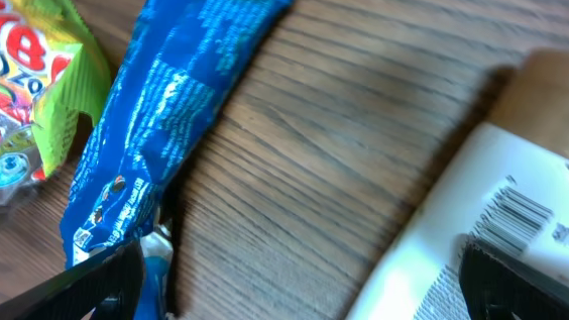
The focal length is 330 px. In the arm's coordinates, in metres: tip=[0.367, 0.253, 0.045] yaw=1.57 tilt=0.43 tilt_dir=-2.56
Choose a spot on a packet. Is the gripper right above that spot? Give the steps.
Packet: at (44, 69)
Going straight down, the gripper lands at: (329, 206)
Gap right in the image: about -0.128 m
Gap up in the image: about 0.062 m
Image right, in the arm's axes = (cos(yaw), sin(yaw)) = (cos(1.57), sin(1.57)) = (0.001, 1.000)
Image up, in the arm's axes = (-sin(yaw), cos(yaw)) = (-1.000, 0.001)
Move = gap right * image right + gap up * image up = -0.128 * (0.001, 1.000) + 0.062 * (-1.000, 0.001) = (-0.062, -0.128) m
Goal = tip + move = (0.367, 0.253) + (-0.062, -0.128) = (0.305, 0.125) m
Distance to move = sqrt((-0.062)^2 + (-0.128)^2) = 0.142 m
Lined up (within 0.02 m)? 0.142 >= 0.02, so no
